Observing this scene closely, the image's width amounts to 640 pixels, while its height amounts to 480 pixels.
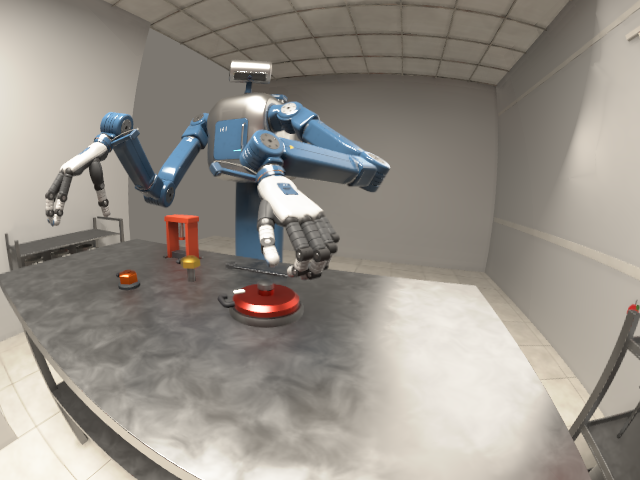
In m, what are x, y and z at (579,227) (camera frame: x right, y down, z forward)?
(2.123, -0.102, 1.503)

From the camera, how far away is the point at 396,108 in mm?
3850

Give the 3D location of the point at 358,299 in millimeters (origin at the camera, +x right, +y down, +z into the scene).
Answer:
(99, 153, 683)

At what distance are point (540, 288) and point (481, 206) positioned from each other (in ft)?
6.497

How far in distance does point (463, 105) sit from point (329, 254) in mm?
4375

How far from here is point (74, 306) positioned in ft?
1.493

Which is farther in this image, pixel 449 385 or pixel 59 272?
pixel 59 272

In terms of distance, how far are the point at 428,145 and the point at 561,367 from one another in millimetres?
3492

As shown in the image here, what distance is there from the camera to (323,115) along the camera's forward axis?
4192 millimetres

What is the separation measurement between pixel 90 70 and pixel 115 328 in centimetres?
276.4

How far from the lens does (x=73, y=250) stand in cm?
180.0

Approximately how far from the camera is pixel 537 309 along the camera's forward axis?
2.063 meters

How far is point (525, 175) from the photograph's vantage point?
2575mm

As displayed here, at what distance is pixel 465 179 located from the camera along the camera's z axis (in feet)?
12.302

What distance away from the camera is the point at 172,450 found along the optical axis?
20.6 cm

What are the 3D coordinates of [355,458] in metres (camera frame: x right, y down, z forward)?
(0.039, 0.240, 0.229)

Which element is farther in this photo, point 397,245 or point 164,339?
point 397,245

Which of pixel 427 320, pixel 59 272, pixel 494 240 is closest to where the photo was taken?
pixel 427 320

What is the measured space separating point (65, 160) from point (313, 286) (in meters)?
2.543

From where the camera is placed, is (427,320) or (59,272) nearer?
(427,320)

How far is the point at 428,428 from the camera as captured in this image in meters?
0.266

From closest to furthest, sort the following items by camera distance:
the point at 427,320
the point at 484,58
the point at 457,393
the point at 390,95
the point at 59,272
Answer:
the point at 457,393, the point at 427,320, the point at 59,272, the point at 484,58, the point at 390,95

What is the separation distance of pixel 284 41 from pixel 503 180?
362.4 centimetres
